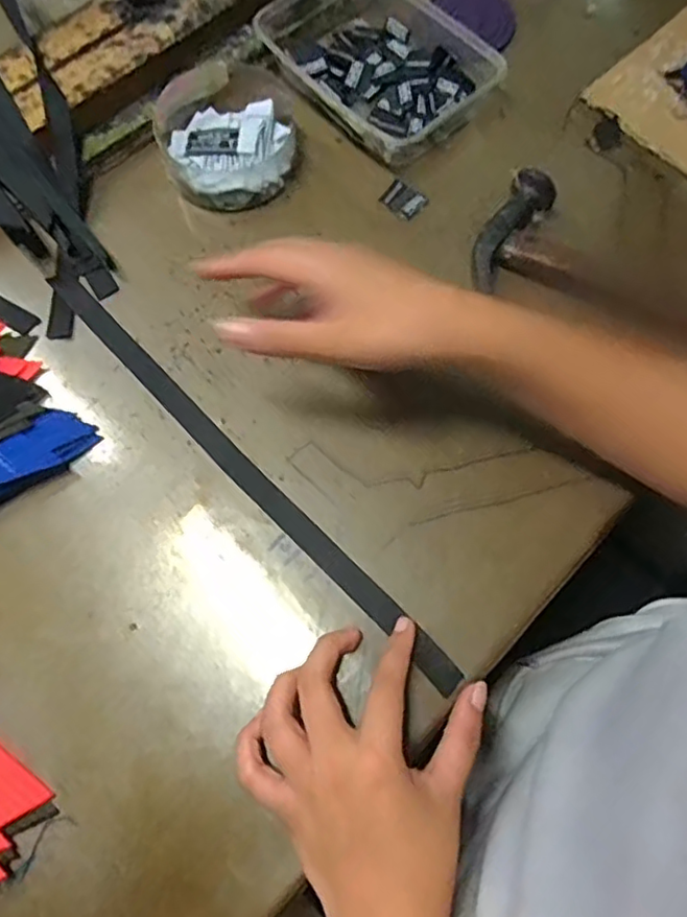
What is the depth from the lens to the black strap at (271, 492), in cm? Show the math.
Opposite edges: (53, 277), (457, 688)
Actual size parallel to the image plane ≈ 35.6 cm
Size in the image = √((457 - 53)² + (688 - 277)²) = 576 px
Focal length ≈ 630 px
Distance from the camera = focal length × actual size / size in the image = 630 × 35.6 / 576 = 38.9 cm
